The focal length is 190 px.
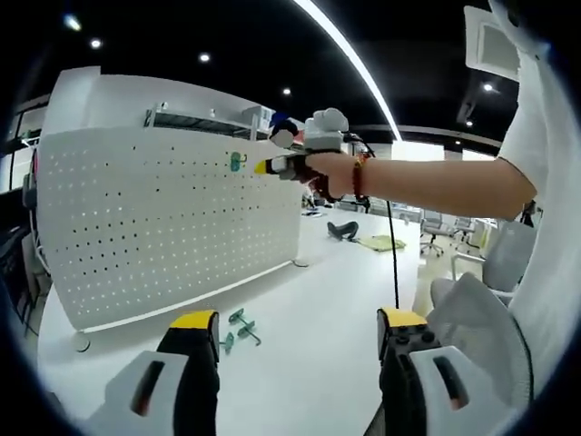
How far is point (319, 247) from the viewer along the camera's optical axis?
843 mm

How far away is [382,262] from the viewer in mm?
688

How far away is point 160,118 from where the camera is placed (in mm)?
1593

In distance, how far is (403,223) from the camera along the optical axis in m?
1.56

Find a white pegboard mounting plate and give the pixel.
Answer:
(163, 228)

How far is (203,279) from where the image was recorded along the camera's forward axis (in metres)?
0.40

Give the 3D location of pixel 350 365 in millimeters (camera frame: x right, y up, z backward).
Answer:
(93, -237, -244)

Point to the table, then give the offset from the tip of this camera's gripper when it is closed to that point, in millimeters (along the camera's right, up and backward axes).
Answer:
[317,292], offset (61, -133, -358)

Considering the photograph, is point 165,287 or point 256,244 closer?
point 165,287

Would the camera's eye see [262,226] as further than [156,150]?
Yes

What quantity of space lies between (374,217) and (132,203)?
1.85 meters

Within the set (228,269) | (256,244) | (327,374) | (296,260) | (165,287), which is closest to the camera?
(327,374)

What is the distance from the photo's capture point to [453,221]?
3.60 meters

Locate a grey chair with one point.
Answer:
[472,309]

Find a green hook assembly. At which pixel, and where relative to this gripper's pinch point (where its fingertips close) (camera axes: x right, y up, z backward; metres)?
(237, 162), offset (-0.130, 0.190, -0.291)

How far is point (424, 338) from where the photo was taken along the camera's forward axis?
6.0 cm

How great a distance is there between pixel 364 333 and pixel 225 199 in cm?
41.4

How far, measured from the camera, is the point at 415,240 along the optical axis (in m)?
1.03

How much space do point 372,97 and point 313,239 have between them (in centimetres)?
377.8

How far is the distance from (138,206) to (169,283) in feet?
0.56

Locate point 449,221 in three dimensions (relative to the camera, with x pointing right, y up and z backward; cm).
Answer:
(390.8, 3.5, -368.8)
